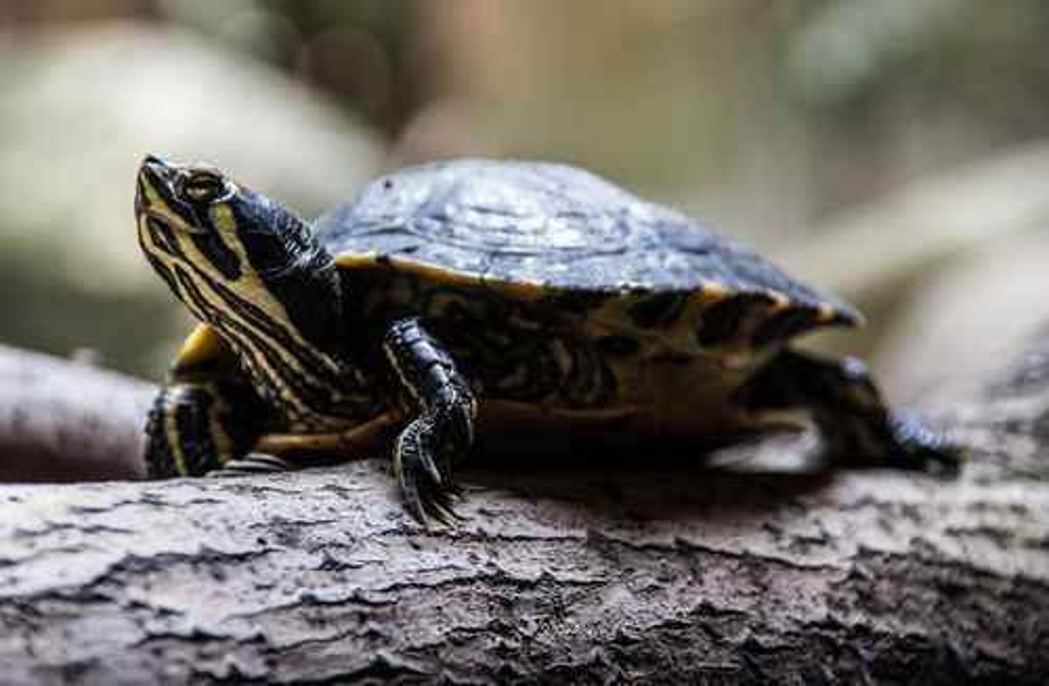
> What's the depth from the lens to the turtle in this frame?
About 23.8 cm
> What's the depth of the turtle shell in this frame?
About 23.8 cm
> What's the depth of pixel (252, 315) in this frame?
About 21.7 cm
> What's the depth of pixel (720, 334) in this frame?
About 24.9 cm
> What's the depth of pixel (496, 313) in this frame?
About 23.9 cm
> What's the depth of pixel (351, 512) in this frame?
About 18.8 cm
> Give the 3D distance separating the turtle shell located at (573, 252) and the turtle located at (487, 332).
About 3.4 cm
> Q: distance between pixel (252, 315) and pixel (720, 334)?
About 13.6 cm
